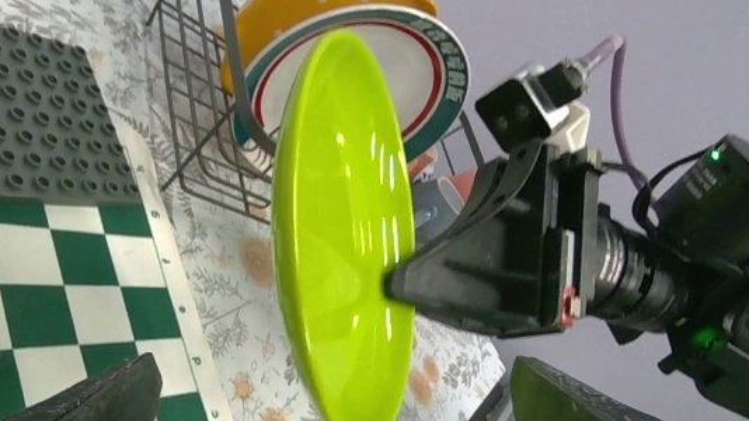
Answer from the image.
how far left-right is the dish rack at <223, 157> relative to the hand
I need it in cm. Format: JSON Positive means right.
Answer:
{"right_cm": -9.9}
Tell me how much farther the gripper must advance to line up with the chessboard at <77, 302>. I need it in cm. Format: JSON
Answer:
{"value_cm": 13.9}
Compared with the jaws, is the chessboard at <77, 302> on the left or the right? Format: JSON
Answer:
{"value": "left"}
